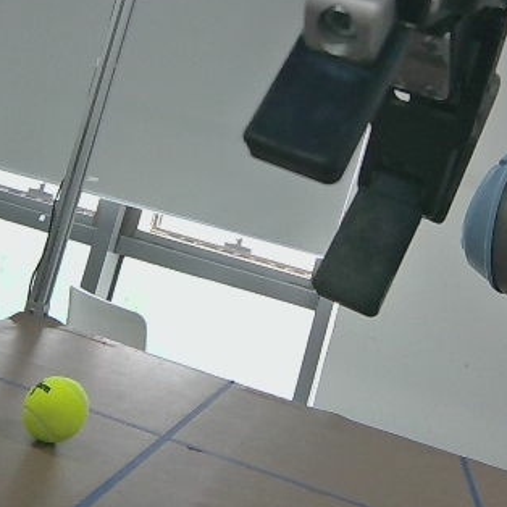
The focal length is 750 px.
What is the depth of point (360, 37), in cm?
15.1
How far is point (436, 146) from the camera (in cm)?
23.9
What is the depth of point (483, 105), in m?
0.24
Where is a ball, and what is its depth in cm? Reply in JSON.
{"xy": [57, 402], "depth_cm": 78.3}
